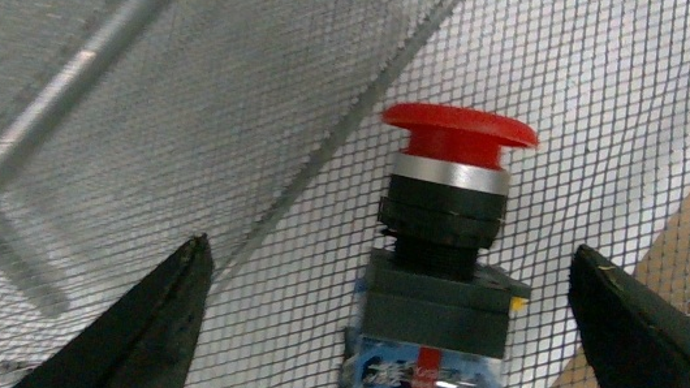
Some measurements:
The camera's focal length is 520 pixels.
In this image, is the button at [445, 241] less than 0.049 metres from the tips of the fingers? Yes
